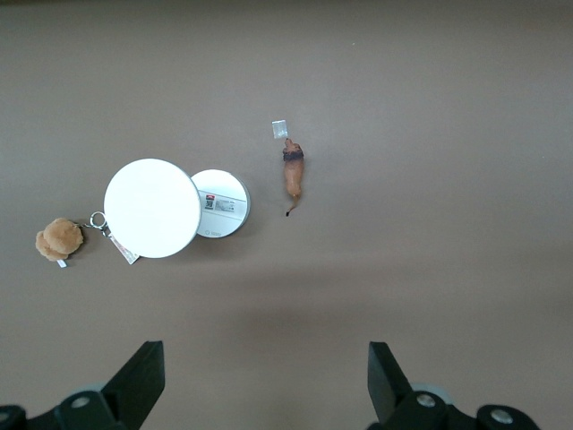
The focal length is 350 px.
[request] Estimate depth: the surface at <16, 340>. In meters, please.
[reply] 0.656 m
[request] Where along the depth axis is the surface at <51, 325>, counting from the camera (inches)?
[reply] 25.7 in
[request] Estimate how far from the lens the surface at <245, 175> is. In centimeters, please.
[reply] 62.1 cm
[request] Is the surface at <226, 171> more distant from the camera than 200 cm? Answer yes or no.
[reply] no
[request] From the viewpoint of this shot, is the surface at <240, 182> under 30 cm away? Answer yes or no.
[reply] no
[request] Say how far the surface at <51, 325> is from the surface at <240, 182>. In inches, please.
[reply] 17.9 in
